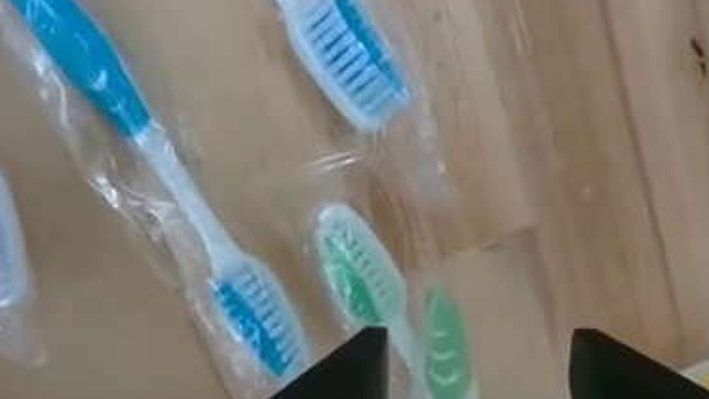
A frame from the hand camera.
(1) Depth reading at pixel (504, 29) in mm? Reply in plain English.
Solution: 153 millimetres or so.
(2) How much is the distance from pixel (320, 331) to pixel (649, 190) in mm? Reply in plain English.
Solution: I get 96 millimetres.
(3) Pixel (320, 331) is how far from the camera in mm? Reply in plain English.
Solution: It's roughly 152 millimetres from the lens.
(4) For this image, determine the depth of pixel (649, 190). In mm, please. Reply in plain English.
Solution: Maybe 162 millimetres.
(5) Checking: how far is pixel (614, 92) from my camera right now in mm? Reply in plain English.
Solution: Looks like 158 millimetres.
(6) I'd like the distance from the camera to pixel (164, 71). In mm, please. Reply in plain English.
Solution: Looks like 144 millimetres.
